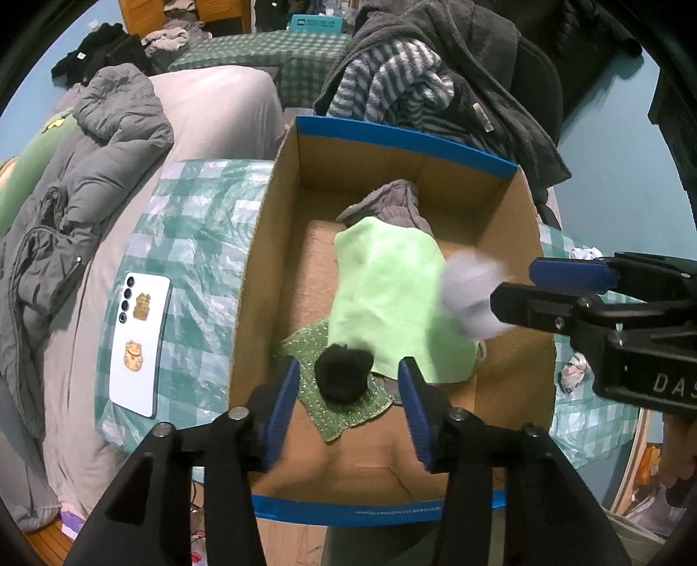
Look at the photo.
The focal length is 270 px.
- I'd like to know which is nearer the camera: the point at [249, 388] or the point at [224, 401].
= point at [249, 388]
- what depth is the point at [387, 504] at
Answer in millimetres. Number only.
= 143
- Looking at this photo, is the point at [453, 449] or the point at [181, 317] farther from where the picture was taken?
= point at [181, 317]
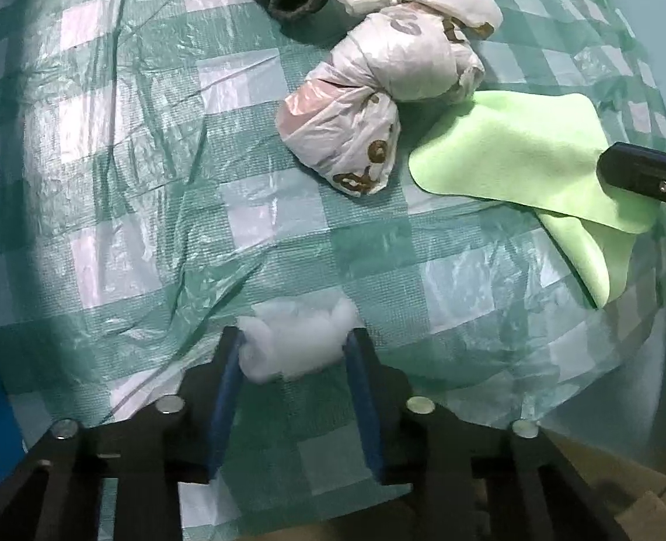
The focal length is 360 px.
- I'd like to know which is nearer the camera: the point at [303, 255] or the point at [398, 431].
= point at [398, 431]
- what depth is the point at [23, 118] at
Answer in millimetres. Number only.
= 101
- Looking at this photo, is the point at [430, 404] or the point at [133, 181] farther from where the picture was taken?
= point at [133, 181]
